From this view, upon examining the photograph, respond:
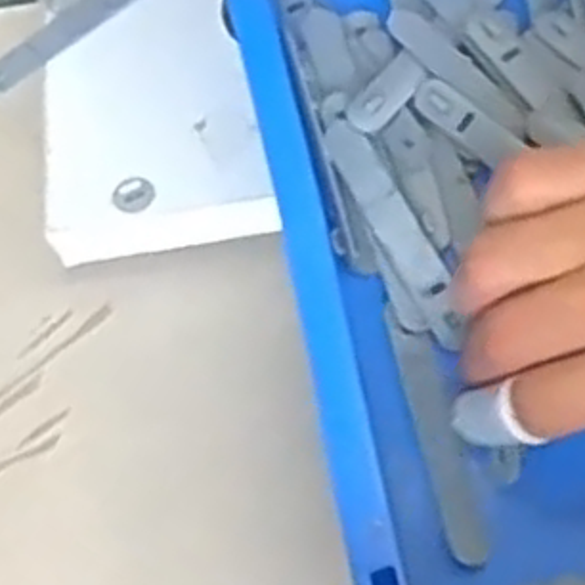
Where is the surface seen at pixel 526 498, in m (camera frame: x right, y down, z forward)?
(0.080, 0.070, 0.400)

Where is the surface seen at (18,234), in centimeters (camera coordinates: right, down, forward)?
(-11.5, -2.5, 50.7)

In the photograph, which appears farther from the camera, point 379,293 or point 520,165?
point 379,293

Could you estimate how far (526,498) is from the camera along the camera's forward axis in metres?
0.400

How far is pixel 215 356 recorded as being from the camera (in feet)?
1.579

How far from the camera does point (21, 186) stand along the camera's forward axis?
0.521 meters

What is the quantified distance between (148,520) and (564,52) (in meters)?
0.238

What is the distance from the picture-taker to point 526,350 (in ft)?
1.155

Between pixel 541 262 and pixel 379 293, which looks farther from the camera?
pixel 379 293

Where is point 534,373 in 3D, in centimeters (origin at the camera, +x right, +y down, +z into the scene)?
(7.3, 2.4, 35.1)

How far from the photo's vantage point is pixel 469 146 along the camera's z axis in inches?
17.13

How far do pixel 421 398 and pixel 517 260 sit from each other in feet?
0.272

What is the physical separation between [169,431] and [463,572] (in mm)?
138

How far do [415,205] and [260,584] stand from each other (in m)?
0.152

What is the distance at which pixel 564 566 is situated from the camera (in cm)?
38.8

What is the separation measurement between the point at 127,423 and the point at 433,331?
133 mm

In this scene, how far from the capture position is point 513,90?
0.437 meters

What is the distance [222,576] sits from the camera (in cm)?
44.9

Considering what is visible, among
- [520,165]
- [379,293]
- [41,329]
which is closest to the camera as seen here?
[520,165]

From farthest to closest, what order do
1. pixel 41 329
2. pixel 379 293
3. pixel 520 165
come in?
pixel 41 329, pixel 379 293, pixel 520 165

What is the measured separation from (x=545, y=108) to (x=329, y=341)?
5.07 inches

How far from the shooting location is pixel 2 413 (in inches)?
18.70
